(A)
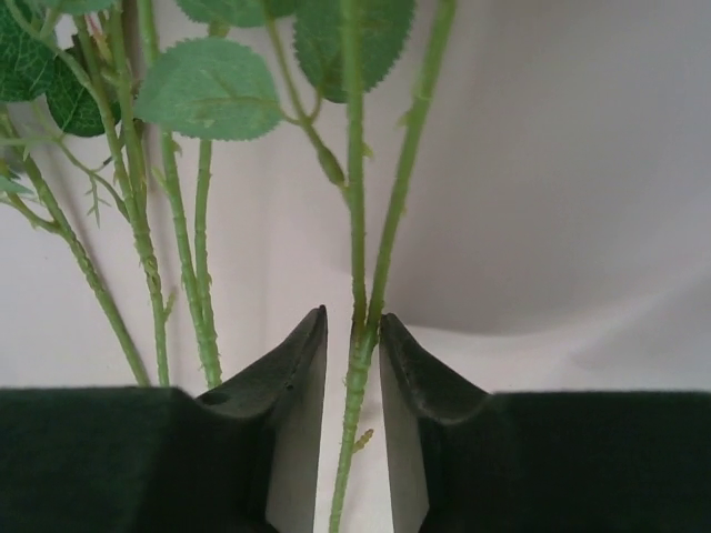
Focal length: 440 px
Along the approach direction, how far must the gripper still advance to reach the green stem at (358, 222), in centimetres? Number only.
2.5
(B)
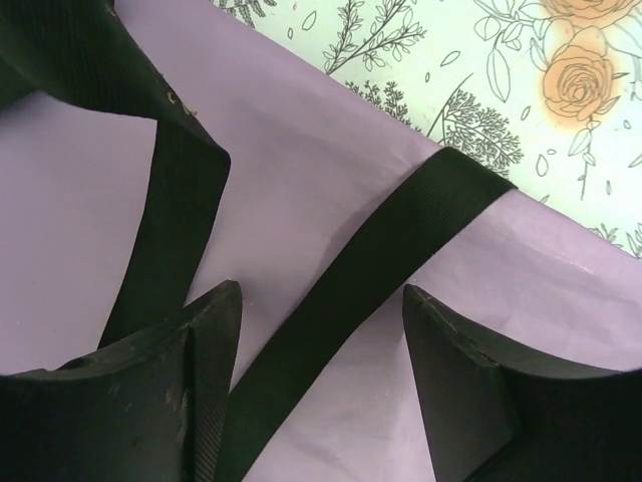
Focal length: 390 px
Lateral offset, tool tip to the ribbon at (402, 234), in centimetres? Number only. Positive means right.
+3.2
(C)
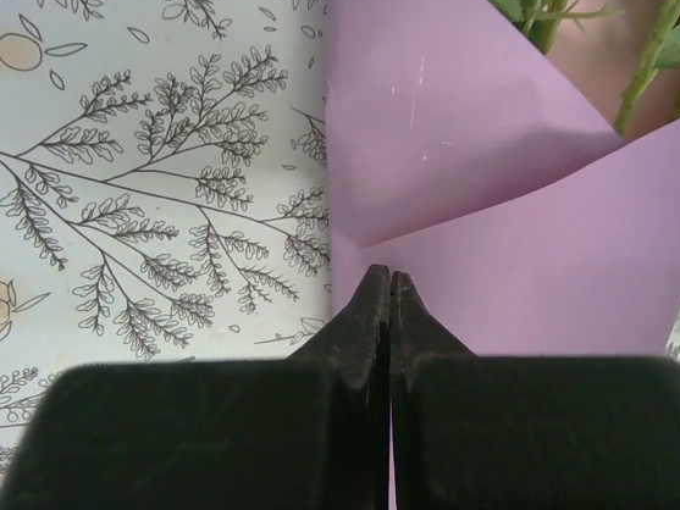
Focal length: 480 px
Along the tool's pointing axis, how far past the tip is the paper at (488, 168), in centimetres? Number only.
7.6
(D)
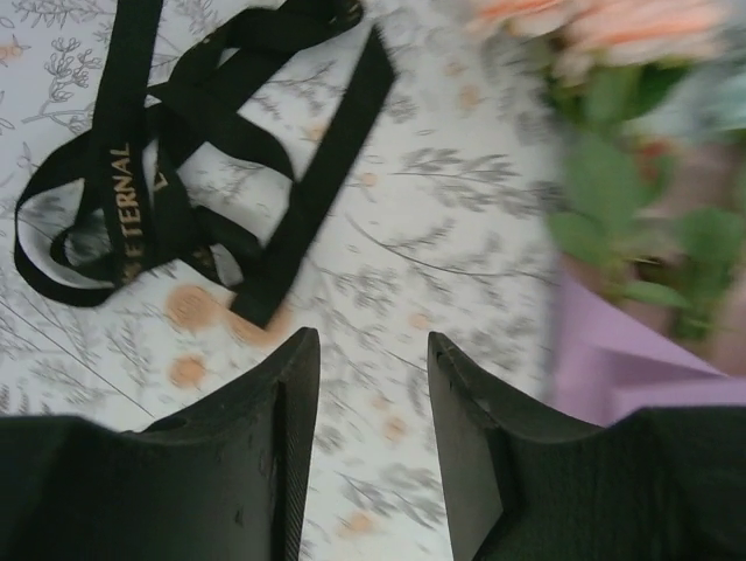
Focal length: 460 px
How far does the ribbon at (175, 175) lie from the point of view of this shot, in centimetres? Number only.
25.2
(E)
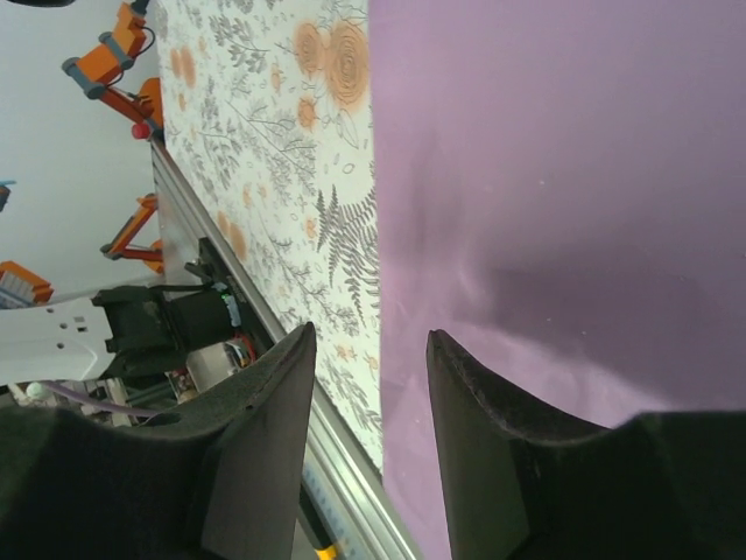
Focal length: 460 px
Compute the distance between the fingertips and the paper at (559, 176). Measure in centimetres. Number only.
9.2
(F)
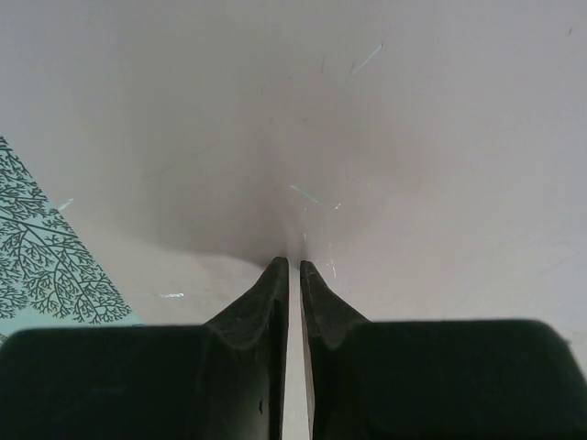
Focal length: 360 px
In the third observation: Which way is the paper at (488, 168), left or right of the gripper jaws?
right
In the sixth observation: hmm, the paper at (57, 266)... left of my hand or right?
left
